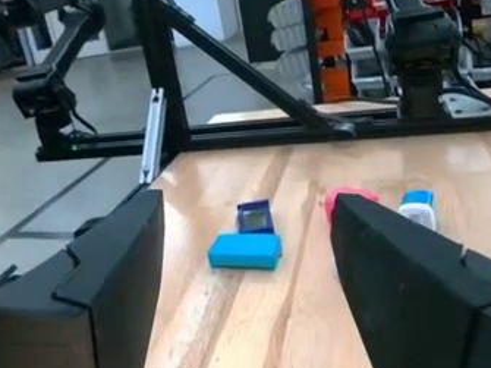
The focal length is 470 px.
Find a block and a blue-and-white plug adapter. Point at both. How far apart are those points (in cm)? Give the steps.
Block: pixel (245, 251), depth ~ 42.1 cm
Blue-and-white plug adapter: pixel (418, 204), depth ~ 41.5 cm
Gap across the image ~ 15.8 cm
Depth gap = 42.1 - 41.5 = 0.6 cm
Total distance = sqrt(gap across the image**2 + depth gap**2) = sqrt(15.8**2 + 0.6**2) = 15.8 cm
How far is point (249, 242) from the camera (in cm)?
43.1
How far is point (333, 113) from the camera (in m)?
0.70
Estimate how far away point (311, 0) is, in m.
2.54
